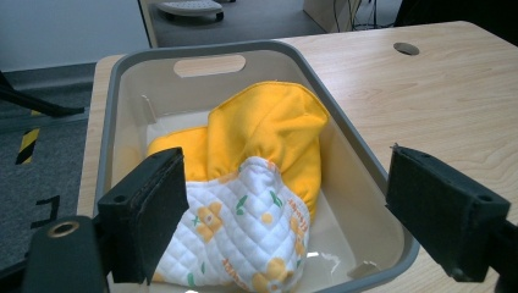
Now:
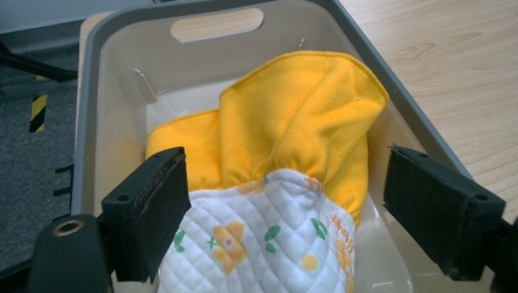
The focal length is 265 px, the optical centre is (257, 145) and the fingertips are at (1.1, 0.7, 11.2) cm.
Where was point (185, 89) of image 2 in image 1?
[180, 115]
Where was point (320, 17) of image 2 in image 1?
[287, 64]
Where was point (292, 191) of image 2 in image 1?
[257, 171]
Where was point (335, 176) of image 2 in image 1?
[291, 169]
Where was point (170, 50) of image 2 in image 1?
[172, 83]
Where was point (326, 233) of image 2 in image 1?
[282, 206]
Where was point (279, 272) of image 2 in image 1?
[245, 227]
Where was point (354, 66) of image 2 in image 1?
[304, 92]
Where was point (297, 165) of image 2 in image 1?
[261, 153]
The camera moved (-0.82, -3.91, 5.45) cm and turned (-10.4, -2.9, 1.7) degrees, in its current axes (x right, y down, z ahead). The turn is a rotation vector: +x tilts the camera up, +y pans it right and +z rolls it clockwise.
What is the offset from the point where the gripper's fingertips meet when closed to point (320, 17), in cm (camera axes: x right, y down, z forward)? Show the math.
Same point in image 1: (287, 64)
Lens distortion: small
Corrected for the turn = (287, 64) rotated by (10.4, 2.9, -1.7) degrees = (300, 6)
Disparity in x = 300 - 320 = -20 px
Pixels from centre = 300 - 257 = 43 px
Depth = (focal length * move right - pixels from centre * move ahead) / disparity = (265 * (-0.82) - 43 * 5.45) / (-20) = (-217.3 - 234.35) / (-20) = -451.65 / (-20) = 22.6 cm
Right of the camera = (x - centre x) * depth / focal length = (320 - 257) * 22.6 / 265 = 5.4 cm
Down from the camera = (y - centre y) * depth / focal length = (17 - 145) * 22.6 / 265 = -10.9 cm
From the fingertips = (right, down, depth) - fingertips = (5.4, -10.9, 22.6) - (1.1, 0.7, 11.2) = (4.3, -11.6, 11.4) cm
Between the fingers? no
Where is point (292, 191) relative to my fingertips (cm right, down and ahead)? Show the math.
Same point in image 1: (257, 171)
Lens distortion: small
Corrected for the turn = (257, 171) rotated by (10.4, 2.9, -1.7) degrees = (271, 123)
Disparity in y = 123 - 191 = -68 px
Pixels from centre = 123 - 145 = -22 px
Depth = (focal length * move down - pixels from centre * move ahead) / disparity = (265 * (-3.91) - (-22) * 5.45) / (-68) = (-1036.15 - (-119.9)) / (-68) = -916.25 / (-68) = 13.5 cm
Right of the camera = (x - centre x) * depth / focal length = (292 - 257) * 13.5 / 265 = 1.8 cm
Down from the camera = (y - centre y) * depth / focal length = (191 - 145) * 13.5 / 265 = 2.3 cm
From the fingertips = (right, down, depth) - fingertips = (1.8, 2.3, 13.5) - (1.1, 0.7, 11.2) = (0.7, 1.6, 2.3) cm
Between the fingers? no
